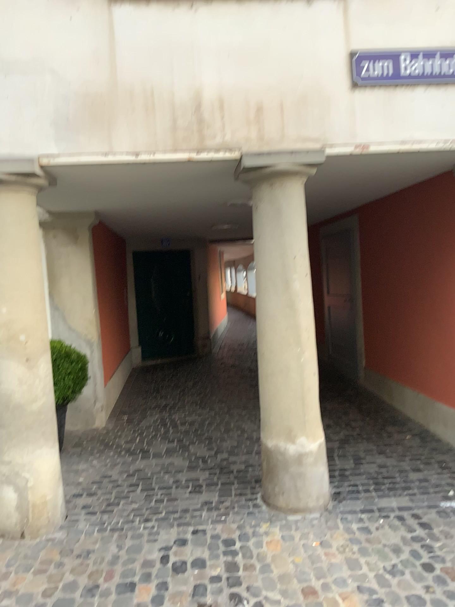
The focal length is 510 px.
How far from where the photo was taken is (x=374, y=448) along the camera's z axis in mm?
4113

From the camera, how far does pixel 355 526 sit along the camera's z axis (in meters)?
2.96

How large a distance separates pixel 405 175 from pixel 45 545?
3776mm

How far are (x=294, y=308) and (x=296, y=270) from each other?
0.78ft

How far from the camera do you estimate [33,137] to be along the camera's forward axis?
9.65ft

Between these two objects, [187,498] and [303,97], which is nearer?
[303,97]

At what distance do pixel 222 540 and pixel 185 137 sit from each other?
235 cm

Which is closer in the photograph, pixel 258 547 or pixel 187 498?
pixel 258 547

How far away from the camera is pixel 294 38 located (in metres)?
3.06

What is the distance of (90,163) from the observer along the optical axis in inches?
117

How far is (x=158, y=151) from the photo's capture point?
3.01m

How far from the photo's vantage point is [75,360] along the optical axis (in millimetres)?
4520

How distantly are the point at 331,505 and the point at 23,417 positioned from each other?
77.9 inches

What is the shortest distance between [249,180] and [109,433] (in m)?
2.81

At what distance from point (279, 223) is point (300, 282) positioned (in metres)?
0.40

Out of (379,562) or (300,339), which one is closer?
(379,562)

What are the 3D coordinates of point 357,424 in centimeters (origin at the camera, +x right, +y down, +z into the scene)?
(120, 114, 470)

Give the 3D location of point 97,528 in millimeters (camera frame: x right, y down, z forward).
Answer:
(-795, 1374, 3064)

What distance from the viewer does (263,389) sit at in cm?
324

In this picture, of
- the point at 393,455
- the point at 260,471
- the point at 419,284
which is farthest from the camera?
the point at 419,284

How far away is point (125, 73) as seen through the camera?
2.98 m

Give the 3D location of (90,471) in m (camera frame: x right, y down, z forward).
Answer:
(-1.07, 1.31, 3.90)

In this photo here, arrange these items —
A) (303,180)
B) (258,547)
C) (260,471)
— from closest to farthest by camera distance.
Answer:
(258,547) < (303,180) < (260,471)
